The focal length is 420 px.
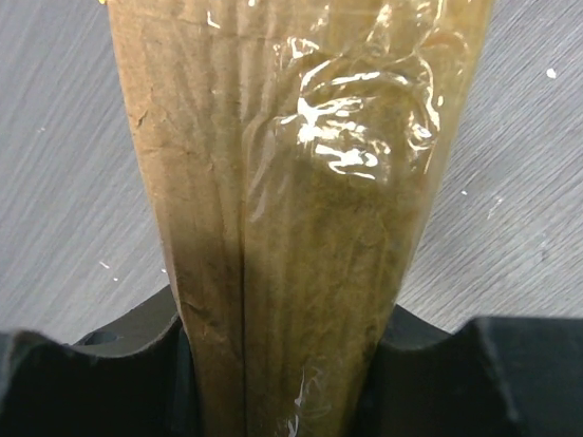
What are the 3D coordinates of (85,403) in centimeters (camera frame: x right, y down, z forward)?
(-2.2, 2.0, 4.5)

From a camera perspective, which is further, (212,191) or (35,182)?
(35,182)

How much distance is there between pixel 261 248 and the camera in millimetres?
69

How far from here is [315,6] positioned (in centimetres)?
5.8

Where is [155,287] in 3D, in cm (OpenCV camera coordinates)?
(-11.6, 5.9, 35.1)

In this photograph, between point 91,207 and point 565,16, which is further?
point 91,207

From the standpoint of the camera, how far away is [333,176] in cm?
6.4

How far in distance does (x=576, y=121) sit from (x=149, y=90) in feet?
0.811

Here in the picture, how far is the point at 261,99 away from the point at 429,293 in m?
0.235

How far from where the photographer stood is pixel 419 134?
0.064 m

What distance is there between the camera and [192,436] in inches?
3.34

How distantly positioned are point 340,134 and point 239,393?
0.055 meters

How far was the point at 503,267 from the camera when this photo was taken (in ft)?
0.822

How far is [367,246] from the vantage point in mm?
69

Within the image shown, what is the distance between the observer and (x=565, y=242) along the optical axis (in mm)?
237

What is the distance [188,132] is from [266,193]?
16 millimetres

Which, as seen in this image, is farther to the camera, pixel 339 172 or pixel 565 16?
pixel 565 16

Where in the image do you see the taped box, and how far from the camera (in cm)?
(304, 165), 6.4 cm
